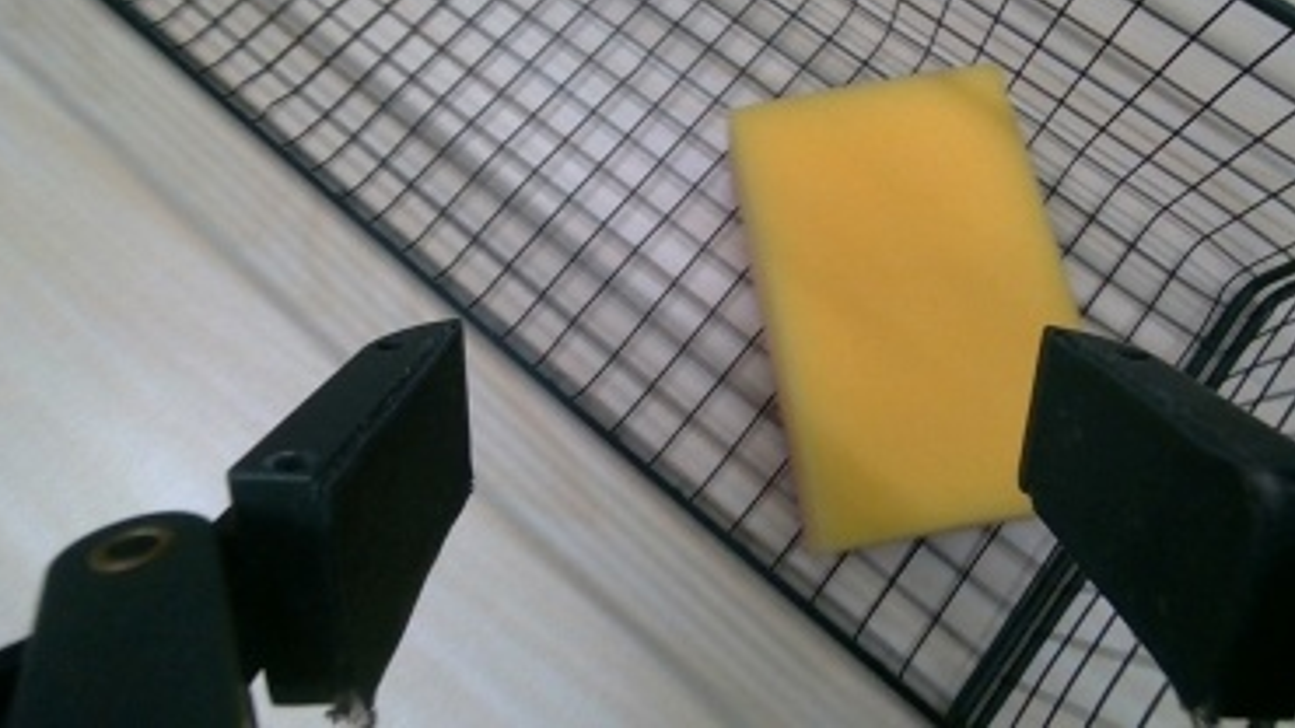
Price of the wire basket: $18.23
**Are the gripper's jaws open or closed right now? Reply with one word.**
Open

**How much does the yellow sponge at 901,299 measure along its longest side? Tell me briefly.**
Maybe 4.3 inches.

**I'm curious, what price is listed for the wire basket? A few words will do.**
$18.23

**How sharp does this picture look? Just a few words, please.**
Somewhat soft and blurry

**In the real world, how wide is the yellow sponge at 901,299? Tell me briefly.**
The yellow sponge at 901,299: about 2.8 inches.

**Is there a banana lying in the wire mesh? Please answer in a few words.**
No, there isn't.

